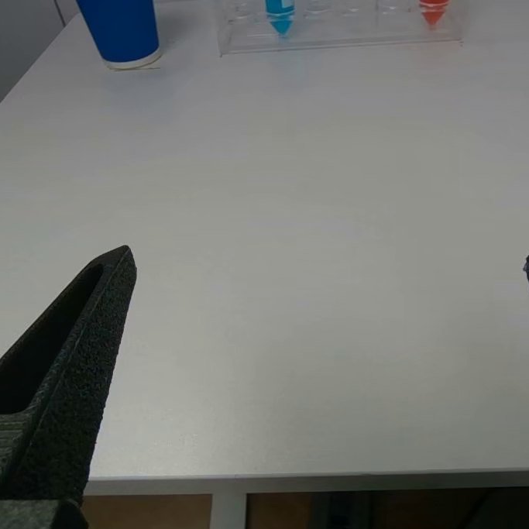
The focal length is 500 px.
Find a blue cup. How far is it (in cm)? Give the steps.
Pixel: (115, 39)
Edges: (92, 35), (156, 28)
Span in pixels = sqrt((156 - 92)**2 + (35 - 28)**2) = 64 px
True span ~ 6.0 cm
Depth = focal length * true span / span in pixels = 500 * 6.0 / 64 = 46.9 cm
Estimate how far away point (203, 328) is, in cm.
26.0
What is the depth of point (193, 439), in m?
0.218
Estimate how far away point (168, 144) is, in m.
0.390
